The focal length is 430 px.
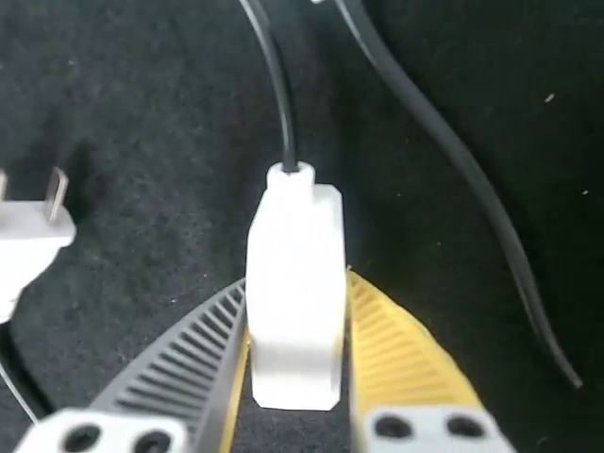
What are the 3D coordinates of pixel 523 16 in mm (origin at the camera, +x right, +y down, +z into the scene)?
(53, -47, 98)

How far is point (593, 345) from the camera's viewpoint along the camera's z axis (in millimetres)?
125

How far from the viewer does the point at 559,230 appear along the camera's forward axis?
0.115 m

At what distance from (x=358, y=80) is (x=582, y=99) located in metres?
0.054

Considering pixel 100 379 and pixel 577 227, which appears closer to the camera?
pixel 577 227

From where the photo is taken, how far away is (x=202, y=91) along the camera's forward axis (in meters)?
0.105

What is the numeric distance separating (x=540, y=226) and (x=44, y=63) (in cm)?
13.2

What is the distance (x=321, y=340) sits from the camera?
100 millimetres

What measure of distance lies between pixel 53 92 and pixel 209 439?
3.47 inches

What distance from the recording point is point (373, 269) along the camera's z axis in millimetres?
120

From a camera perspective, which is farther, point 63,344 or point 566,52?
point 63,344

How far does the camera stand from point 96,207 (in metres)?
0.116

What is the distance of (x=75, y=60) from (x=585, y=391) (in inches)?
6.71

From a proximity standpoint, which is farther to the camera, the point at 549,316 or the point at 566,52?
the point at 549,316

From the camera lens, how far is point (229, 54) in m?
0.102

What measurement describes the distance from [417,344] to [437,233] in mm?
34

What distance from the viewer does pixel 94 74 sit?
10.5 centimetres

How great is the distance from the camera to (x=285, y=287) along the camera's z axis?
0.095 meters

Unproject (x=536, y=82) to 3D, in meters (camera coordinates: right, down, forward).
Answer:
(0.058, -0.033, 0.103)

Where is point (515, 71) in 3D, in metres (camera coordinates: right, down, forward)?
(0.053, -0.035, 0.102)
